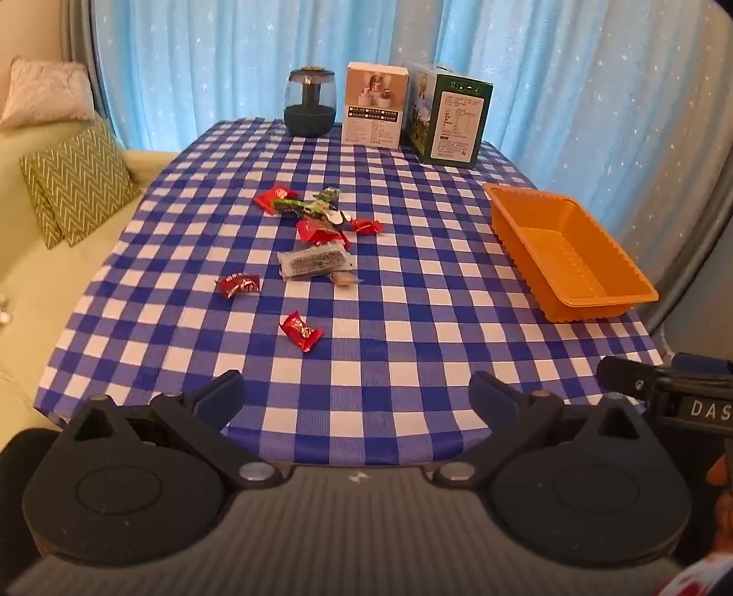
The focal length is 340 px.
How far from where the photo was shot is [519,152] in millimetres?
956

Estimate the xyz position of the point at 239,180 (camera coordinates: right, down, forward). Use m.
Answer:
(-0.209, -0.196, 0.566)

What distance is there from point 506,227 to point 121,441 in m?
0.508

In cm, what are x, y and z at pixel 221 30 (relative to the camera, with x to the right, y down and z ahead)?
(-44.7, -85.7, 82.6)

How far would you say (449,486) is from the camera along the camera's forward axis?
56 mm

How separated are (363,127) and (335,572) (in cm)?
78.8

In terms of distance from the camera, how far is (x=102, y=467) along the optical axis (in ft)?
0.159

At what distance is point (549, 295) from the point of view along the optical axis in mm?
367

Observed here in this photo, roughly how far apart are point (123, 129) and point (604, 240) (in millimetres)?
1721

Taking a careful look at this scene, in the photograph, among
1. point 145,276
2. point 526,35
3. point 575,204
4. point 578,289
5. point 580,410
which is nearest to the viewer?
point 580,410

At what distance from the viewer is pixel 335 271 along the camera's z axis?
40.8cm

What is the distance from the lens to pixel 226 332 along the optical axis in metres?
0.338

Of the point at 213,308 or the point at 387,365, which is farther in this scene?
the point at 213,308

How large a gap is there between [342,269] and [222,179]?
0.326 meters

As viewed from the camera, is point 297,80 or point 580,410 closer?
point 580,410

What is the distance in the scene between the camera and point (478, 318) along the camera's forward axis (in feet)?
1.266

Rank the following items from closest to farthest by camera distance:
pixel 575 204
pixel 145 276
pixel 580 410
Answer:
pixel 580 410 < pixel 145 276 < pixel 575 204

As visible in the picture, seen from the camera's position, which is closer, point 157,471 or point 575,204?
point 157,471

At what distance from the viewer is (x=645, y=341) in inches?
14.71

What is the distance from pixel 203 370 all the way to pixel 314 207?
0.275 m

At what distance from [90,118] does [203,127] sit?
20.51 inches

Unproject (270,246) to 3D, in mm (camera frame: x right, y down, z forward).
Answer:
(-115, -58, 445)

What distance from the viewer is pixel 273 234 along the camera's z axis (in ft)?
1.527
